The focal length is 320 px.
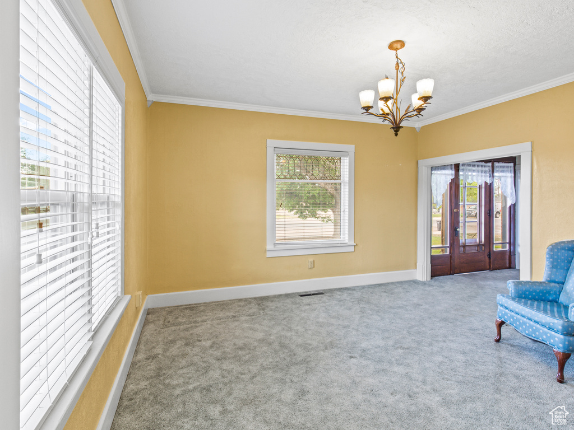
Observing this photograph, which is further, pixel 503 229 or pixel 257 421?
pixel 503 229

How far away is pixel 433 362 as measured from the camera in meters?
2.57

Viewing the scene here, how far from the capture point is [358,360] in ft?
8.57

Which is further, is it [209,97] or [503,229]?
[503,229]

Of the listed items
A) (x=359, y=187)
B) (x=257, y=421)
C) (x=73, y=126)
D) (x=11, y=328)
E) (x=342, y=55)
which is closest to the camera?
(x=11, y=328)

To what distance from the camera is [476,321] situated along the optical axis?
137 inches

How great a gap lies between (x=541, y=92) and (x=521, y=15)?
174 centimetres

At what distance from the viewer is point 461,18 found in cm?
230

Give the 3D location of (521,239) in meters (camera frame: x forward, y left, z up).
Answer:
(3.72, -2.76, -0.29)

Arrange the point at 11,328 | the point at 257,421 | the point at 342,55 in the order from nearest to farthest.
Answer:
1. the point at 11,328
2. the point at 257,421
3. the point at 342,55

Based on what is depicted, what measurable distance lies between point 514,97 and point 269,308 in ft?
12.8

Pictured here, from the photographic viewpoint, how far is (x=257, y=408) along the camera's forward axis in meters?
2.01

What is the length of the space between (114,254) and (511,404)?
2806mm

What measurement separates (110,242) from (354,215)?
3628 millimetres

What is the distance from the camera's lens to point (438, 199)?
225 inches

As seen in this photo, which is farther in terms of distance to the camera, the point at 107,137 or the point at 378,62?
the point at 378,62

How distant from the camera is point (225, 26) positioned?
2.42 meters

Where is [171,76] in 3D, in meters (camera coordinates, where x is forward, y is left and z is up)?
(3.34, 1.22, 1.47)

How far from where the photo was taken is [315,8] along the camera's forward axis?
219cm

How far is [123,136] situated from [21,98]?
5.28 feet

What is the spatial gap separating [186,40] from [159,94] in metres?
1.47

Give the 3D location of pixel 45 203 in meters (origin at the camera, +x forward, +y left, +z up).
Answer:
(1.01, 0.77, 0.04)

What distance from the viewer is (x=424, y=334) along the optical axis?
312 centimetres
